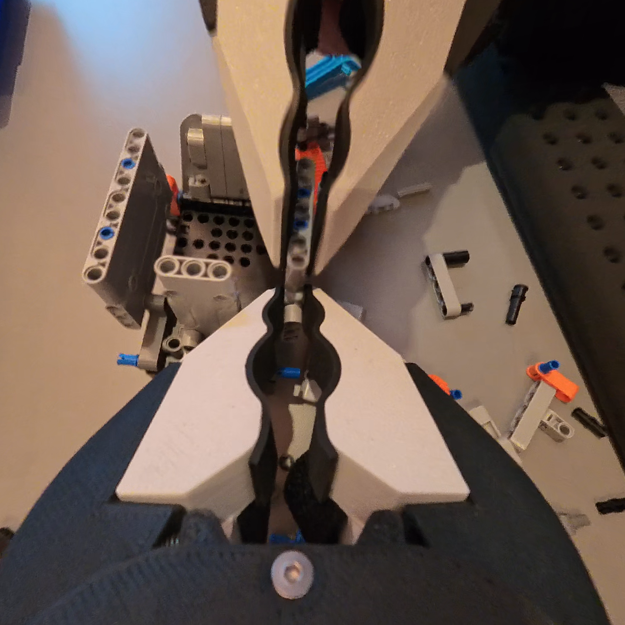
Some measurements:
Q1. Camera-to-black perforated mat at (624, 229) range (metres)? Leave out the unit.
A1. 0.211

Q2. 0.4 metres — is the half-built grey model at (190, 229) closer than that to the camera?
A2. Yes.

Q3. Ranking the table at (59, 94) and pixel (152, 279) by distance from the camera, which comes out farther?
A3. table at (59, 94)

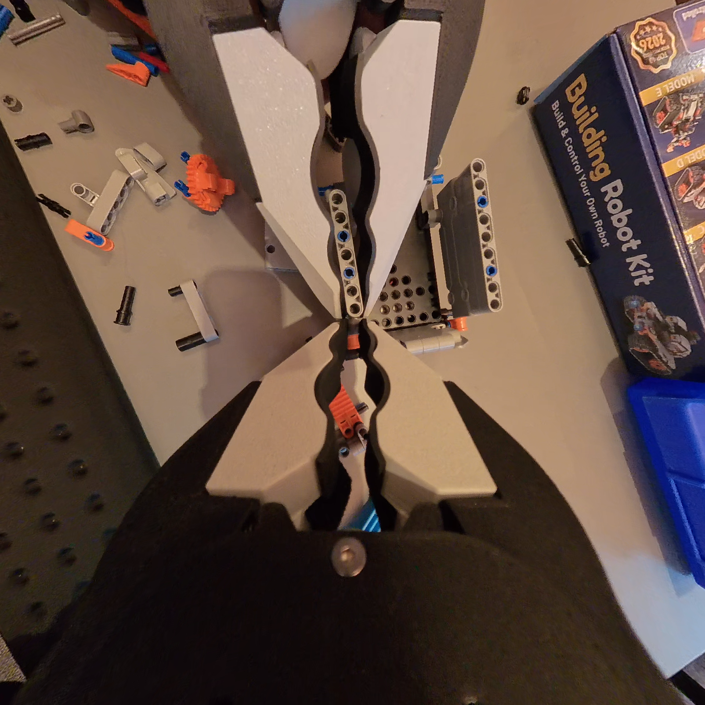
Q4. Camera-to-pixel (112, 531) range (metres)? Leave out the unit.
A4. 0.165

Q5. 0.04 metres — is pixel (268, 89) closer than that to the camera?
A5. No.

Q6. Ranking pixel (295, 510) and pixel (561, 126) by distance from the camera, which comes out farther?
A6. pixel (561, 126)

